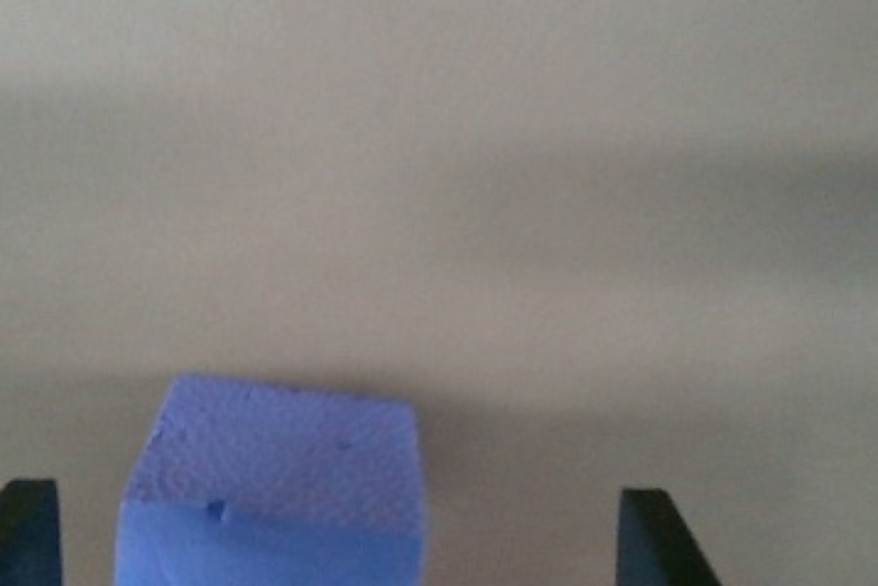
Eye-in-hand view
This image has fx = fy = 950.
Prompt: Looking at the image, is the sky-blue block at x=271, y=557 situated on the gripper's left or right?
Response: Left.

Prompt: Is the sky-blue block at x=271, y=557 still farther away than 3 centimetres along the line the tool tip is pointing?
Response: No.

